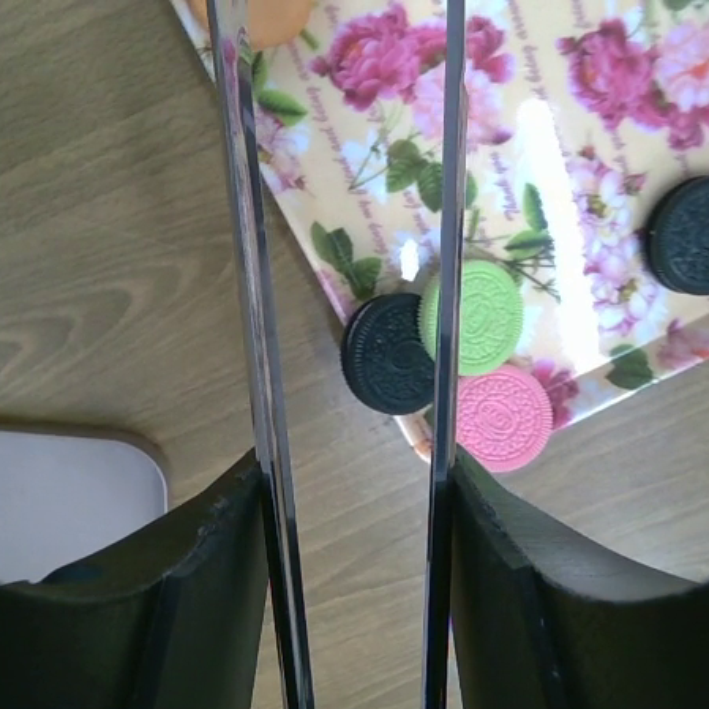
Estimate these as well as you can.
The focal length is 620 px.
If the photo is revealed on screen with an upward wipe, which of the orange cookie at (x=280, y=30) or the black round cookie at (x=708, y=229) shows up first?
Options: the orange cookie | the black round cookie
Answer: the black round cookie
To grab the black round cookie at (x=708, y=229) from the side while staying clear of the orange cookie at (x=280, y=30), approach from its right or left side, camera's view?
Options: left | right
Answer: right
